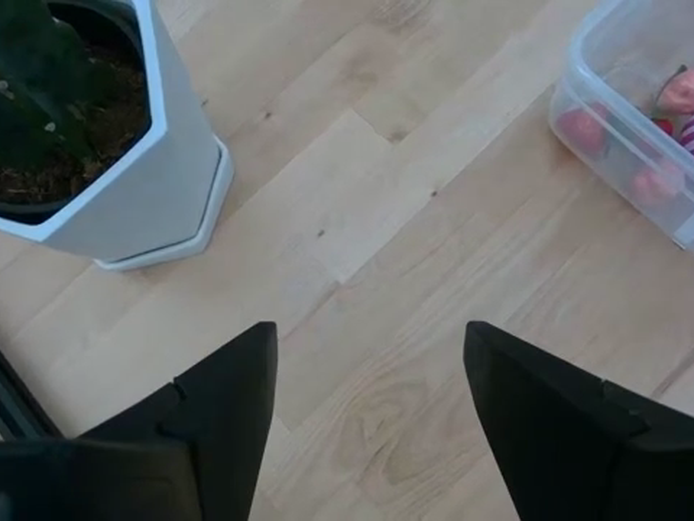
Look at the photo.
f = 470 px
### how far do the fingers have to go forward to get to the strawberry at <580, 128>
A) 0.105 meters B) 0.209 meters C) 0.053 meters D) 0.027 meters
B

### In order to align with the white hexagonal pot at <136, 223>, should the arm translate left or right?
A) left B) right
A

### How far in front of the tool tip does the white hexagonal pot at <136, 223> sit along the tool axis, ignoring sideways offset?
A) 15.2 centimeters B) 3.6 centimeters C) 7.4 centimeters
A

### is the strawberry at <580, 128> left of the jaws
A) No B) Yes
A

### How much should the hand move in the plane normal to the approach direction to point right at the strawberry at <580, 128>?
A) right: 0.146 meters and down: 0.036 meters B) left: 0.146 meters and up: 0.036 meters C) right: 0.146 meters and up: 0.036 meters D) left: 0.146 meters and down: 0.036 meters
C

